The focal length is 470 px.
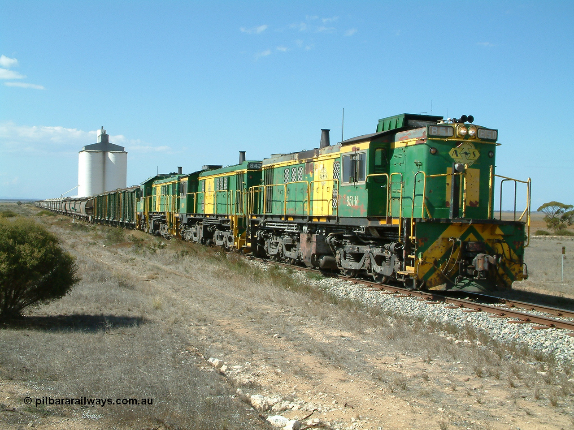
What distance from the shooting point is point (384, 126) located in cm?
1231

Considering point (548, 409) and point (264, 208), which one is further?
point (264, 208)

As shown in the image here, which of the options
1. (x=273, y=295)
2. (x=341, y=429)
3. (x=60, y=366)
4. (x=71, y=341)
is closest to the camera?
(x=341, y=429)

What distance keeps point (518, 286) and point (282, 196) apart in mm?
7775

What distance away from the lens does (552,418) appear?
4551 mm

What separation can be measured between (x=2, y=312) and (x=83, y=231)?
3098cm

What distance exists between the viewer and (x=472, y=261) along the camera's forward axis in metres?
9.99

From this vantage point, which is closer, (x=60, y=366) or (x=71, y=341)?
(x=60, y=366)

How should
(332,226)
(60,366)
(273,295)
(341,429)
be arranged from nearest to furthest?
(341,429), (60,366), (273,295), (332,226)

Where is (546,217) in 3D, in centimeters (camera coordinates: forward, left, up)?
(5884, -3217, -36)

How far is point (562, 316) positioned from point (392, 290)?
11.2 feet

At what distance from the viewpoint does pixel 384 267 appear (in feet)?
36.8

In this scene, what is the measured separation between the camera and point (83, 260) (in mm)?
16641

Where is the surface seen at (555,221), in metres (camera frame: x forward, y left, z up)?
(55.88, -31.60, -0.71)

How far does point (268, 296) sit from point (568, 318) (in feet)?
19.7

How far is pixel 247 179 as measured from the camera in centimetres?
1889

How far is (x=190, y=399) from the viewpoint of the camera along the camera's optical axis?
190 inches

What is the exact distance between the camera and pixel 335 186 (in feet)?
42.7

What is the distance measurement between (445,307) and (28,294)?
7.73 metres

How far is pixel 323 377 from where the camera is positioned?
581 centimetres

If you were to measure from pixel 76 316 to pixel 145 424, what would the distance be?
5282mm

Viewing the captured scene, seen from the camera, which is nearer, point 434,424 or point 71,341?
point 434,424

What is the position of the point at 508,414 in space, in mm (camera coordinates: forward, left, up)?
(4656, -2172, -1965)
